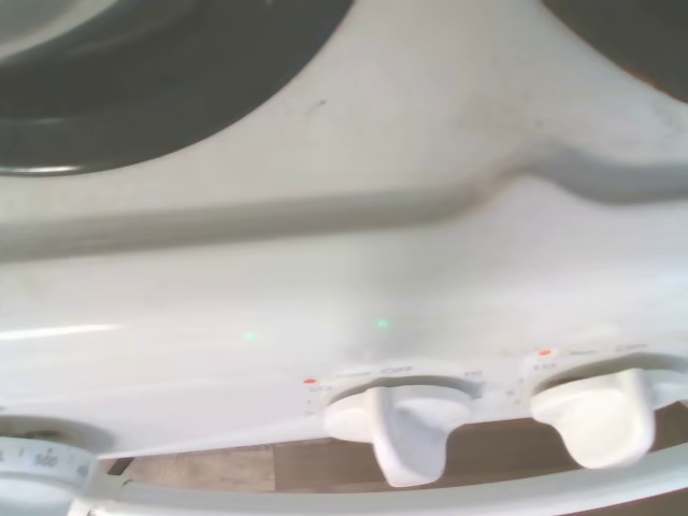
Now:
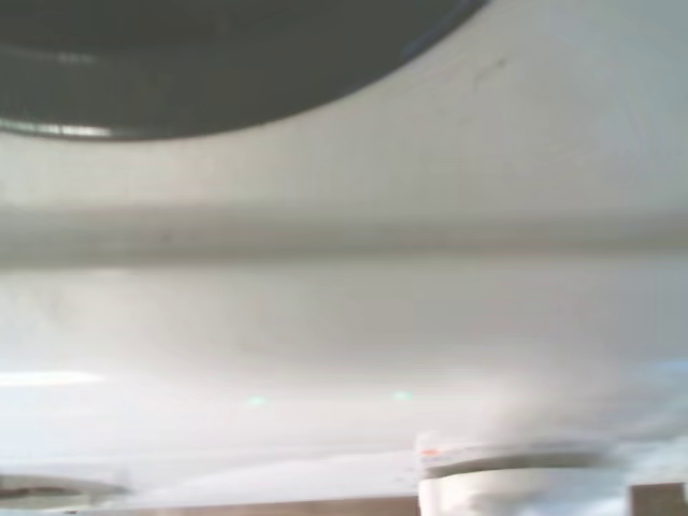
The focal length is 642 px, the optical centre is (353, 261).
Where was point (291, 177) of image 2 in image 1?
[185, 190]
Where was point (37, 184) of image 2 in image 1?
[16, 207]
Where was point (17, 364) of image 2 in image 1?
[8, 323]
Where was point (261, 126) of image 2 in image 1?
[163, 157]
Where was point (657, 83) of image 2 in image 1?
[431, 107]
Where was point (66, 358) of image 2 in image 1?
[38, 316]
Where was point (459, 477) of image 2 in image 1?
[344, 401]
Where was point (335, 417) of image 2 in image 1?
[225, 349]
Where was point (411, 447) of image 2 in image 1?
[293, 374]
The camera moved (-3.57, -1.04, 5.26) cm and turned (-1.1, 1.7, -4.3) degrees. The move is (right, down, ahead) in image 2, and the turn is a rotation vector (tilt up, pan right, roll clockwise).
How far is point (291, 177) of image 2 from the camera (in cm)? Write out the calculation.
In image 1: (185, 190)
Lens distortion: small
With the camera's turn undone = (185, 190) rotated by (1.1, -1.7, 4.3) degrees = (170, 164)
Shift in x = 170 - 291 = -121 px
Pixels from centre = 170 - 353 = -183 px
Depth = (focal length * move right - pixels from centre * move ahead) / shift = (642 * (-3.57) - (-183) * 5.26) / (-121) = (-2291.94 - (-962.58)) / (-121) = -1329.36 / (-121) = 11.0 cm
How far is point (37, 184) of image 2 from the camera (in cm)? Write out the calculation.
In image 1: (16, 207)
Lens distortion: small
With the camera's turn undone = (16, 207) rotated by (1.1, -1.7, 4.3) degrees = (-4, 167)
Shift in x = -4 - 37 = -41 px
Pixels from centre = -4 - 353 = -357 px
Depth = (focal length * move right - pixels from centre * move ahead) / shift = (642 * (-3.57) - (-357) * 5.26) / (-41) = (-2291.94 - (-1877.82)) / (-41) = -414.12 / (-41) = 10.1 cm
